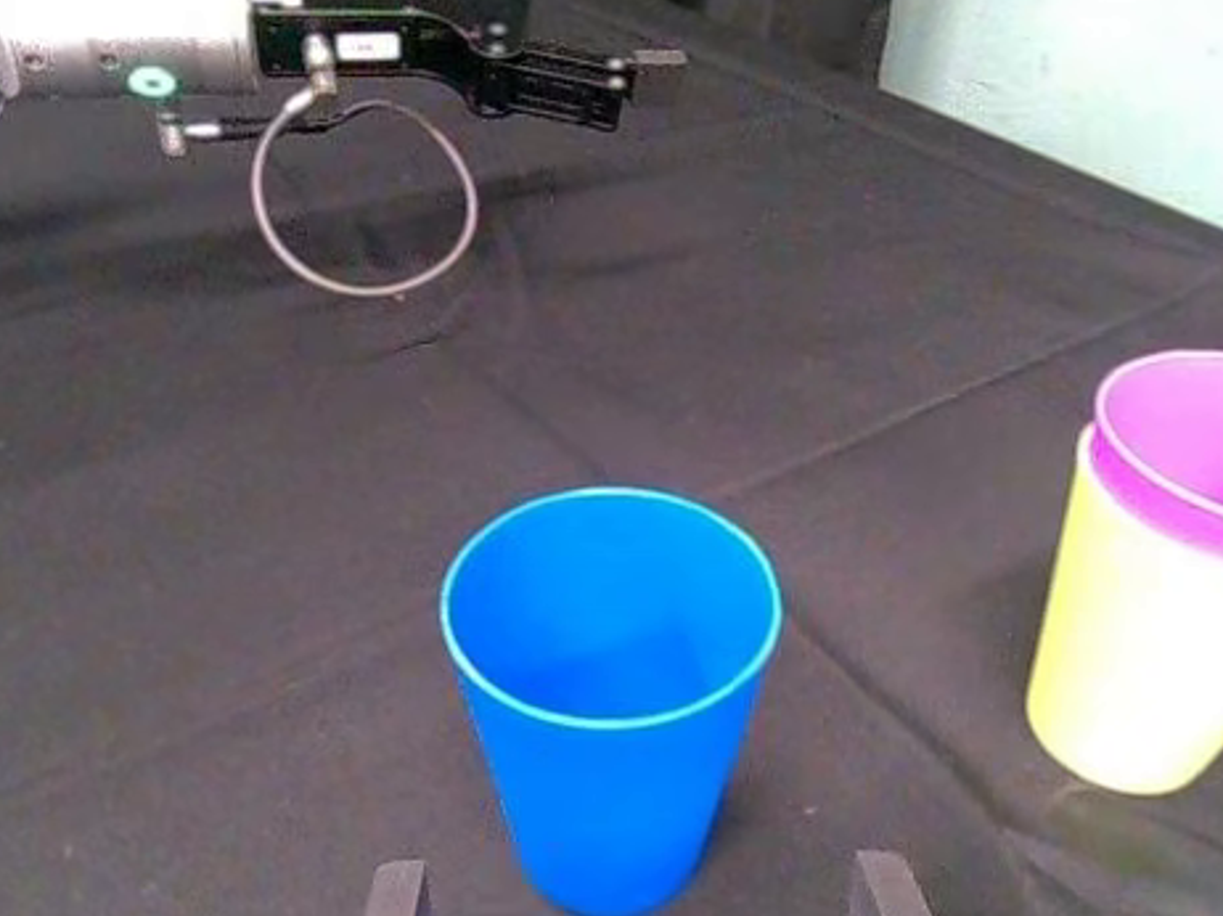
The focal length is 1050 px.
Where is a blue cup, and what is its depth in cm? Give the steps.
Position in the image: (607, 612)
Opposite edges: (573, 494), (695, 866)
Size in the image = √((695 - 573)² + (866 - 494)²) = 391 px
True size ≈ 8.6 cm
Depth = focal length × true size / size in the image = 1050 × 8.6 / 391 = 23.1 cm
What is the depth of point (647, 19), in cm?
74.2
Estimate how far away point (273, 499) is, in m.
0.350
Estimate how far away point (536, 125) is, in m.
0.595
